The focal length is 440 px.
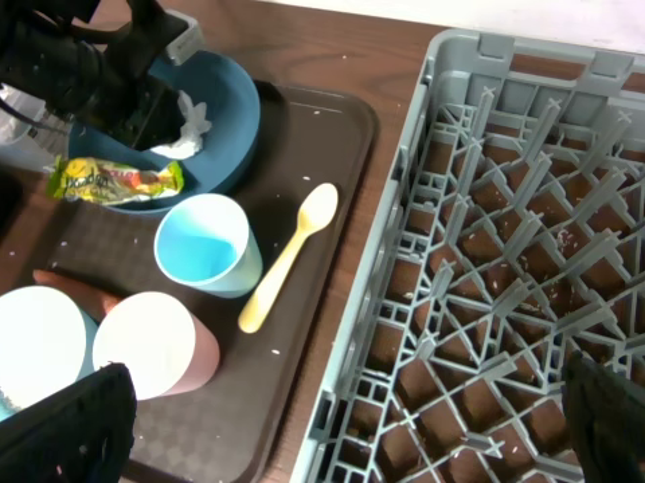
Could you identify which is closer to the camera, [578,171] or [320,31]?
[578,171]

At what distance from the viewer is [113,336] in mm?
323

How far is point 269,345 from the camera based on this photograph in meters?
0.388

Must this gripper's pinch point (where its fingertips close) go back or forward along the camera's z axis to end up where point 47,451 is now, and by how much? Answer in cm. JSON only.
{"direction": "back", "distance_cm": 2.4}

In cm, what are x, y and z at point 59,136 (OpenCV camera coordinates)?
(-28.2, -11.3, 47.6)

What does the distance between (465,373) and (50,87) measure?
386 millimetres

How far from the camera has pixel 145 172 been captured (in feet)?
1.385

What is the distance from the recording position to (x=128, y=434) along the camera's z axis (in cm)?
9.6

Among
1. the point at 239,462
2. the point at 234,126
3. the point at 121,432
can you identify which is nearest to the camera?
the point at 121,432

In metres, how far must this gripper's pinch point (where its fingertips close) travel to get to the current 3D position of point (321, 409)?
0.196

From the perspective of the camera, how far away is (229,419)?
1.213 ft

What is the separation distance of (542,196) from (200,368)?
338mm

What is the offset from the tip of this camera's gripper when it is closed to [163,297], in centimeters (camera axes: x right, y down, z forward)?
(-12.1, 0.7, 23.3)

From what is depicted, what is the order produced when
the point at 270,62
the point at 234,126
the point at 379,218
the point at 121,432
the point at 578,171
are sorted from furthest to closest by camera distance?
the point at 270,62 → the point at 234,126 → the point at 578,171 → the point at 379,218 → the point at 121,432

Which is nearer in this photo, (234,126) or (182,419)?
(182,419)

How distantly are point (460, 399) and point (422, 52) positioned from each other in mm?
376

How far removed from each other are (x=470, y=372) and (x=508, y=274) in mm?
95

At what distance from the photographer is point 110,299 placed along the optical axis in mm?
404

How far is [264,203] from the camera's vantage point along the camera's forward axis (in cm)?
44.5

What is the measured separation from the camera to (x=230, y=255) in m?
0.409

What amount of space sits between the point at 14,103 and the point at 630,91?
0.569 meters

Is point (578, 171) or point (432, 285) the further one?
point (578, 171)

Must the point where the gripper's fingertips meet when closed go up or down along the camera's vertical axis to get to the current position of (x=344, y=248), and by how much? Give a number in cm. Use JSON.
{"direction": "up", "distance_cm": 2.7}

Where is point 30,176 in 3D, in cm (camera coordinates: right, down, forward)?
(-32.9, -7.4, 50.1)

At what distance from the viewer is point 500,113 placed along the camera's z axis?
434 mm

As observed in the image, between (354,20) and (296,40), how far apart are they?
0.076 metres

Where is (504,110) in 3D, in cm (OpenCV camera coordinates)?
(18.6, -13.4, 43.6)
